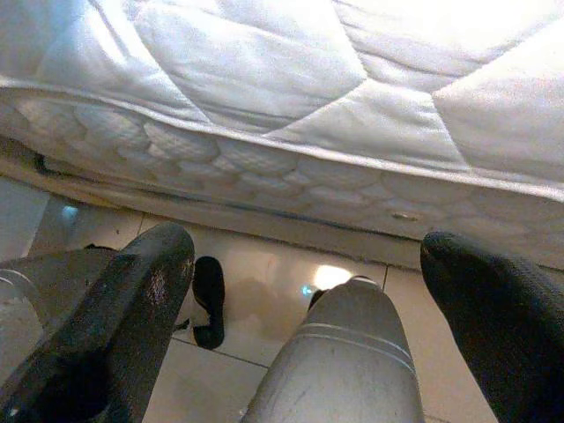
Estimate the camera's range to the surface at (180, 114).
25.5 cm
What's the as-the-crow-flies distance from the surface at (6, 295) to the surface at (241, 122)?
20.7 cm
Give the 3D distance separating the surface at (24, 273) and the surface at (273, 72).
23.8 cm
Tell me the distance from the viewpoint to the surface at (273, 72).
20.6 cm
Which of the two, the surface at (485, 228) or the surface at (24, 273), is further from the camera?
the surface at (485, 228)
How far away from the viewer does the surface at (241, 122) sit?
24.4 cm
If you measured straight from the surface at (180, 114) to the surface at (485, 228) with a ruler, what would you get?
28.1 cm
